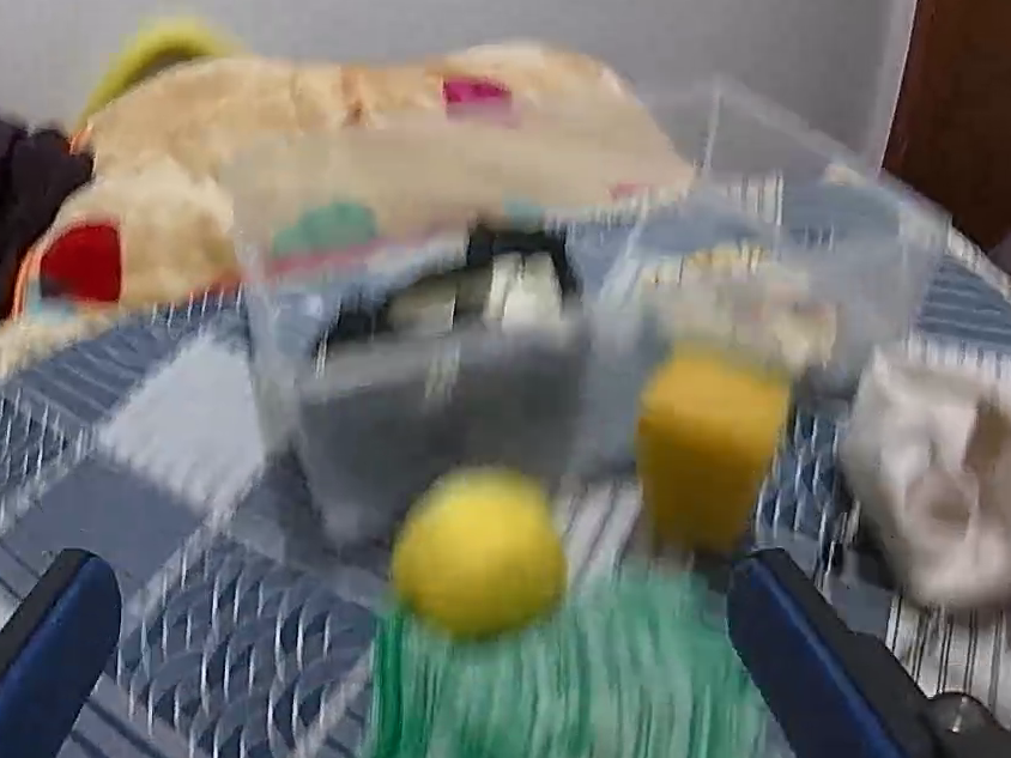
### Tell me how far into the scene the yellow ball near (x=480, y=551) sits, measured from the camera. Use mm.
179

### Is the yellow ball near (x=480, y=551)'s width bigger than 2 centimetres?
yes

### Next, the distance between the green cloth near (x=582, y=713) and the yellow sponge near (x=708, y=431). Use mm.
79

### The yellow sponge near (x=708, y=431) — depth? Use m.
0.182

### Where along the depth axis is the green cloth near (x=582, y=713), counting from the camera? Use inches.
6.2

